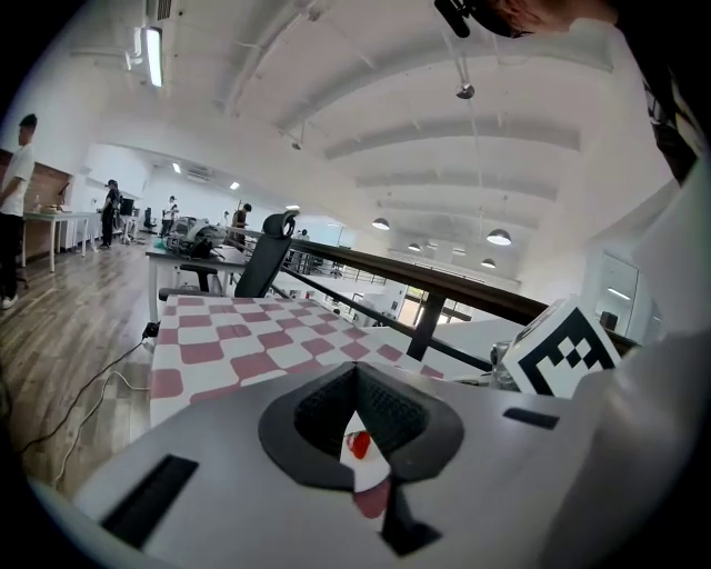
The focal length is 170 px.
The point at (x=318, y=165) is how far from the camera?
A. 0.88 m B. 9.28 m C. 1.93 m D. 4.24 m
Answer: D. 4.24 m
how far away is the point at (x=298, y=362) from the camera in this shot
A. 0.18 m B. 0.10 m C. 0.05 m D. 0.34 m
Answer: D. 0.34 m
Is the point at (x=268, y=341) at less than 0.2 m from the camera?
A. No B. Yes
Answer: A. No
In this picture, how far from the camera is the point at (x=433, y=346)?
A. 0.54 m B. 0.25 m
Answer: A. 0.54 m
Estimate how far from the lens the point at (x=486, y=175) is.
A. 0.50 m B. 1.59 m C. 0.89 m D. 2.84 m
Answer: D. 2.84 m
